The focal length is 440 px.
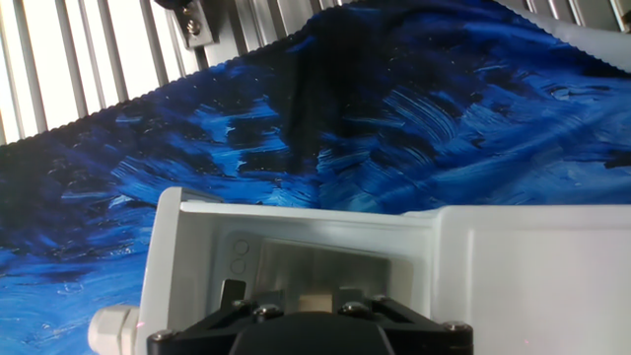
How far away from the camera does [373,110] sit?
0.413m

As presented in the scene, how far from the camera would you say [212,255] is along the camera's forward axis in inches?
11.34

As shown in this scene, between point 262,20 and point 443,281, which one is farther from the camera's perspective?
point 262,20

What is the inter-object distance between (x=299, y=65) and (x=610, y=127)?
0.293 metres

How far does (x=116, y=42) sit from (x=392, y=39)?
0.857ft

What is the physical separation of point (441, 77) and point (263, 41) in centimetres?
17.1

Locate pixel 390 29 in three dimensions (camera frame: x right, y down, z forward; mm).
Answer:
(68, -136, 421)

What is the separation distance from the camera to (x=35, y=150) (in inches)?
16.11

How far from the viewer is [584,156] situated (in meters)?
0.409

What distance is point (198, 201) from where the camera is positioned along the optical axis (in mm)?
226

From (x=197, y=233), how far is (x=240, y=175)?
0.512ft

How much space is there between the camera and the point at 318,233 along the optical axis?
0.293m

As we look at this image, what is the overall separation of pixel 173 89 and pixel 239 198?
0.393 ft

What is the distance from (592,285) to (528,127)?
238mm

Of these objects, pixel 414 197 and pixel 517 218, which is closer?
pixel 517 218

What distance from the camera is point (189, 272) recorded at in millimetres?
247

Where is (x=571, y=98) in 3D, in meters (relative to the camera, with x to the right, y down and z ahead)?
(0.234, -0.070, 0.414)

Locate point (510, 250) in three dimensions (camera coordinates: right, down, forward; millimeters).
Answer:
(88, 36, 206)

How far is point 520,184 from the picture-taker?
408 mm

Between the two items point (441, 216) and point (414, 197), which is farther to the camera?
point (414, 197)

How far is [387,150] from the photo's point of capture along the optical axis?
41.0 cm
